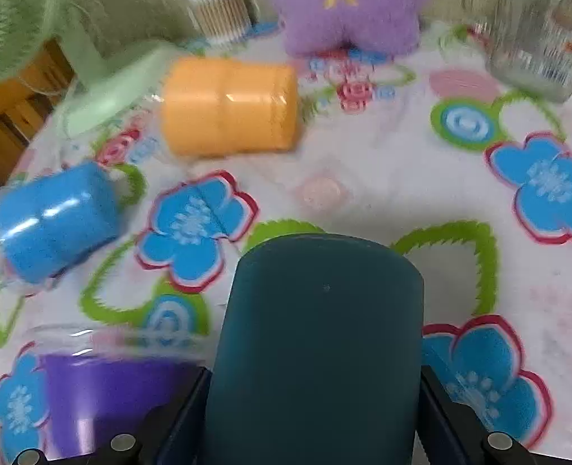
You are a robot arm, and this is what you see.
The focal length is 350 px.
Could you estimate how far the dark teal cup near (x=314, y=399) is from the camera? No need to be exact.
3 inches

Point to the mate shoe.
no mate shoe visible

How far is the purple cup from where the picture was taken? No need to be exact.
3 inches

